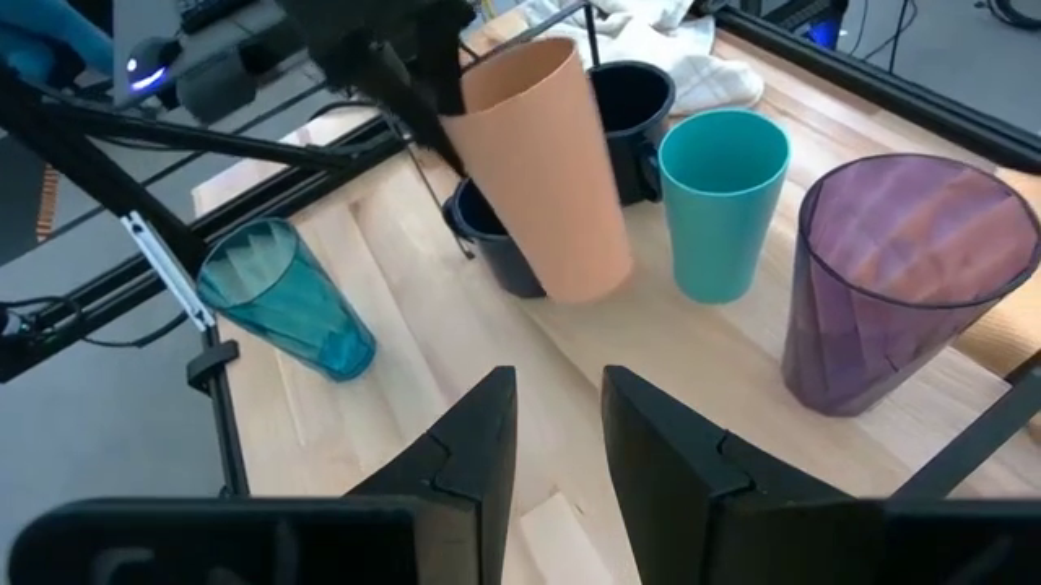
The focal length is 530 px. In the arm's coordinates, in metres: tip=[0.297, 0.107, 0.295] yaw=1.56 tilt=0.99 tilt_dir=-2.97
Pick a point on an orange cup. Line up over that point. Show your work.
Orange cup: at (545, 166)
Going straight down, the gripper lands at: (656, 577)
Error right in the image: about -0.018 m
Error up in the image: about 0.151 m
Image right, in the arm's axes = (cos(yaw), sin(yaw)) = (cos(1.56), sin(1.56)) = (0.011, 1.000)
Image up, in the arm's axes = (-sin(yaw), cos(yaw)) = (-1.000, 0.011)
Move = error right * image right + error up * image up = -0.018 * (0.011, 1.000) + 0.151 * (-1.000, 0.011) = (-0.151, -0.016) m
Target = tip + move = (0.297, 0.107) + (-0.151, -0.016) = (0.146, 0.091) m
Distance to move = sqrt((-0.151)^2 + (-0.016)^2) = 0.152 m
Lined up to begin with (within 0.02 m)? 0.152 >= 0.02, so no
